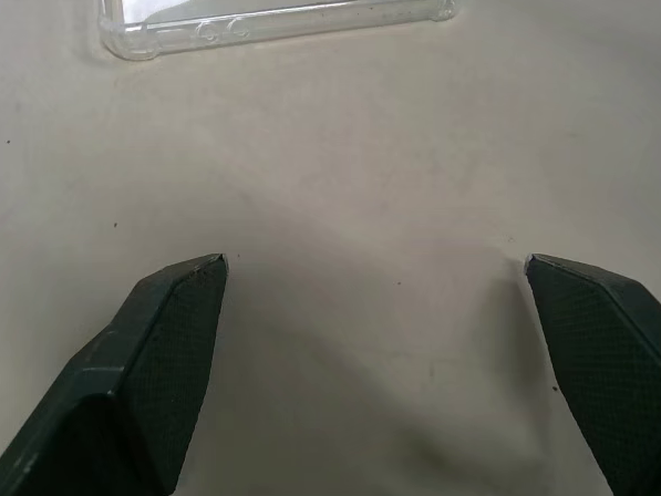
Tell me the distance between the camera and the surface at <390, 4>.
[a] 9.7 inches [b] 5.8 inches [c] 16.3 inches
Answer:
b
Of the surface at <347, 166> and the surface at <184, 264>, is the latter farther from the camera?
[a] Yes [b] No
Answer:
b
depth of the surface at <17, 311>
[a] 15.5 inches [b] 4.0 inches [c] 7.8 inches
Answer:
b
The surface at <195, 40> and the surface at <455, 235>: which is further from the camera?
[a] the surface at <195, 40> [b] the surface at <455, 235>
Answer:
a
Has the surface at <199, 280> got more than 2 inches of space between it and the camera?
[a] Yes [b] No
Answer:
a
